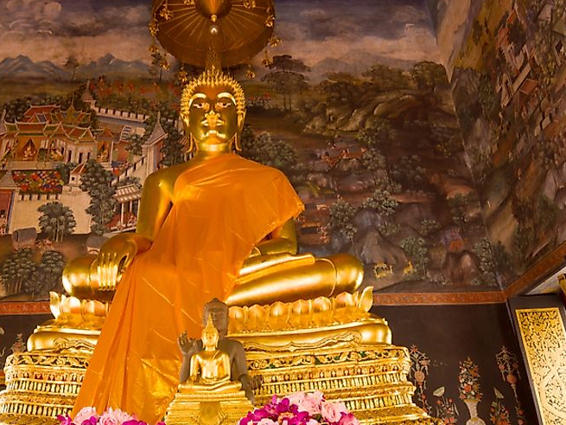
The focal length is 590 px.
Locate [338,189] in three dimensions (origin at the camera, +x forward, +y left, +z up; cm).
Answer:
(628, -57, 24)

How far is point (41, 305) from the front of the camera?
5397 mm

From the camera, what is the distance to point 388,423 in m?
2.94

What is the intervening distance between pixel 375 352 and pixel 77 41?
5.66 metres

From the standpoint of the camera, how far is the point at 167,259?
3.74 metres

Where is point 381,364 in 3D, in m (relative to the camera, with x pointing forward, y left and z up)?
(3.22, -0.52, -0.81)

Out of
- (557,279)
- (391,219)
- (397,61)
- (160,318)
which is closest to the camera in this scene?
(160,318)

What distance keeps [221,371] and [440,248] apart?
3.77 metres

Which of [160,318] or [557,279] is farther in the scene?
[557,279]

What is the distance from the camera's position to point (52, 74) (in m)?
6.88

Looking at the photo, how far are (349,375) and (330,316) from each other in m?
0.46

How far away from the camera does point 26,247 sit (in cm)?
571

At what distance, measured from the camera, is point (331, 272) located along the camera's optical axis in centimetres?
378

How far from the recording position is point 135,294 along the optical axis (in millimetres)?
3326

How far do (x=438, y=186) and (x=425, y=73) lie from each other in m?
1.62

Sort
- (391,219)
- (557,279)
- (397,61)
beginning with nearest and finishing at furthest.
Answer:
(557,279), (391,219), (397,61)

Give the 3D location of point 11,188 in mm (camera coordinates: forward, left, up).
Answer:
(6060, 2841, 253)

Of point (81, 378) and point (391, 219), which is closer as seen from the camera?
point (81, 378)

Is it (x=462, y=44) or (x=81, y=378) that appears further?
(x=462, y=44)

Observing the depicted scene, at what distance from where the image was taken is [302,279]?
3.77 meters

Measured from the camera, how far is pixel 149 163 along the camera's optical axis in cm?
638

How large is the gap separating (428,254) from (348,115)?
1849mm

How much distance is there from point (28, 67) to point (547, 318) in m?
6.18
